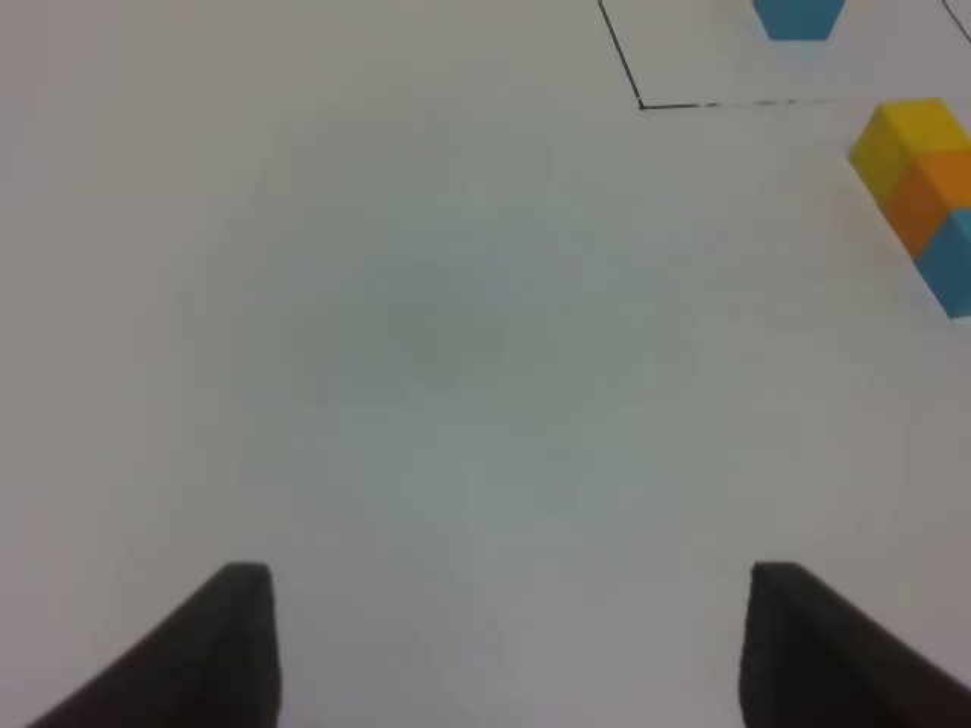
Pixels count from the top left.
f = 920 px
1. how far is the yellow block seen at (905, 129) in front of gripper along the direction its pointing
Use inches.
15.1 in.
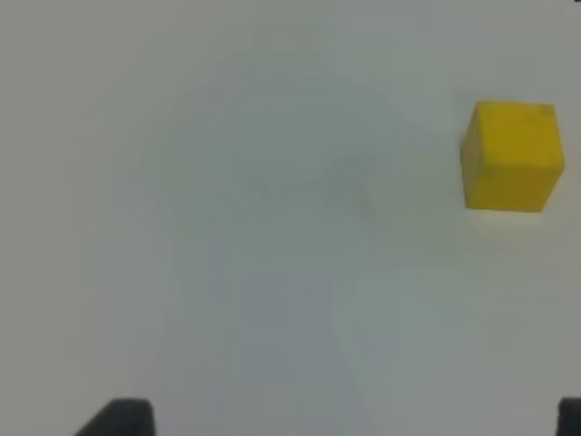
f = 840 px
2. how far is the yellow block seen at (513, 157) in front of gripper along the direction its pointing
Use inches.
10.6 in.
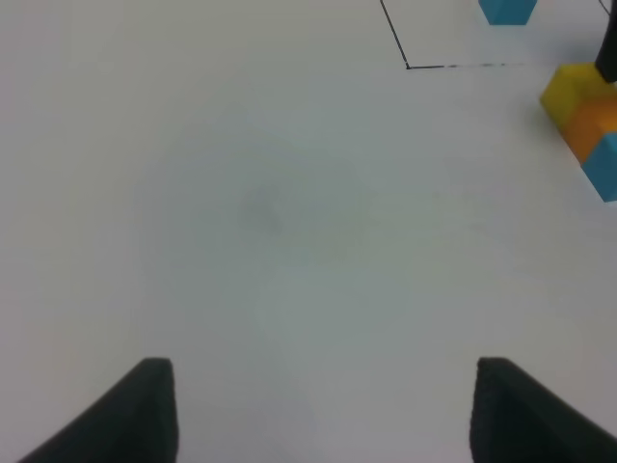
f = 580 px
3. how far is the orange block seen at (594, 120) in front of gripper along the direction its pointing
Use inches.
13.9 in.
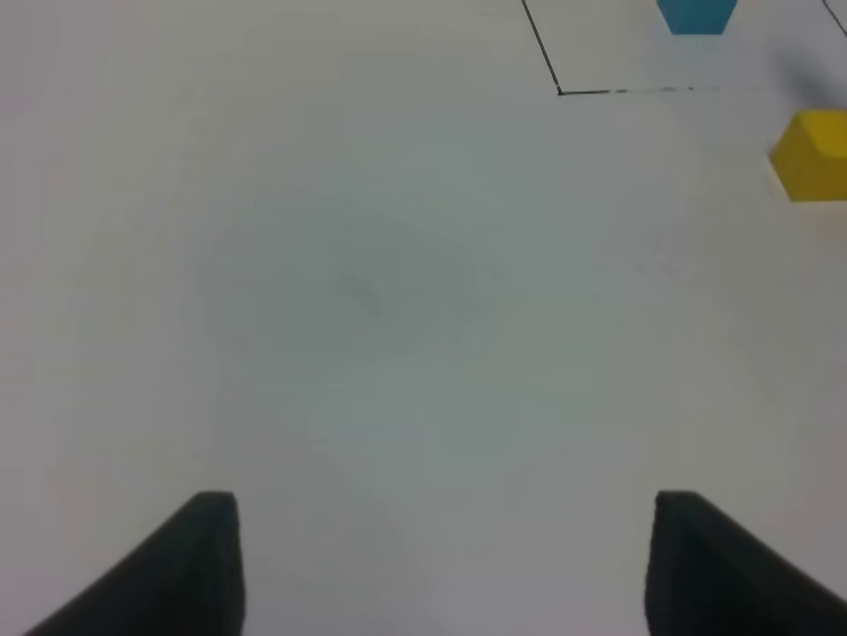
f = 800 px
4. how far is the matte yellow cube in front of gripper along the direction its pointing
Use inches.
14.3 in.
